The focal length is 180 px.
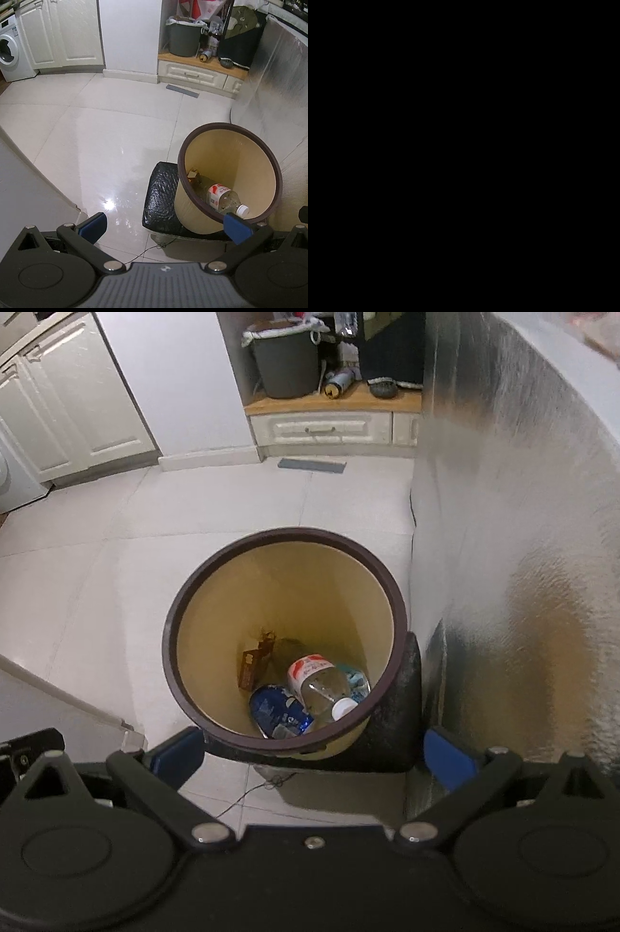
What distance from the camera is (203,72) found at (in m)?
1.112

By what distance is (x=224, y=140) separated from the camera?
429mm

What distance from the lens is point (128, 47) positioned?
1.085 meters

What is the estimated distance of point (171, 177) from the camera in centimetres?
60.0

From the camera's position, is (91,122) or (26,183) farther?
(91,122)

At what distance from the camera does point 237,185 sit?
503mm

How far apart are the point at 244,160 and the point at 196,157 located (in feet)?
0.460

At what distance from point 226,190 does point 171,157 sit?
0.511 meters

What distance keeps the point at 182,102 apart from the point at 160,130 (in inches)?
12.07

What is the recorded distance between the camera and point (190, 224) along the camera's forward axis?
1.491 feet

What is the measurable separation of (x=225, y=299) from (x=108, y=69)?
1504 millimetres

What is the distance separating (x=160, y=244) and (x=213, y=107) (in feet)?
3.082

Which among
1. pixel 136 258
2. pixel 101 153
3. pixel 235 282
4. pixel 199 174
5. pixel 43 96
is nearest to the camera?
pixel 235 282

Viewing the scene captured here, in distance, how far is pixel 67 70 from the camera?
4.631 ft

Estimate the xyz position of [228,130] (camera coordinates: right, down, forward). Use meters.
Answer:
(0.181, -0.061, 0.406)

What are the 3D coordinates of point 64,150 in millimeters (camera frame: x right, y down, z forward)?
(-528, -30, 948)

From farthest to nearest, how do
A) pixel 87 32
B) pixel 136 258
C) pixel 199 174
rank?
1. pixel 87 32
2. pixel 136 258
3. pixel 199 174

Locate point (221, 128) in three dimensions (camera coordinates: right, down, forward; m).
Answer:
(0.162, -0.065, 0.403)

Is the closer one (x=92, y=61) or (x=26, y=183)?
(x=26, y=183)

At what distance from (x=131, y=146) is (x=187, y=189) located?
69.7cm

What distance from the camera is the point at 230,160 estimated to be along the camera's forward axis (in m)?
0.469

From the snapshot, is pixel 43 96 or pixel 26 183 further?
pixel 43 96

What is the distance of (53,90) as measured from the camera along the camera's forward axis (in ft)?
4.241
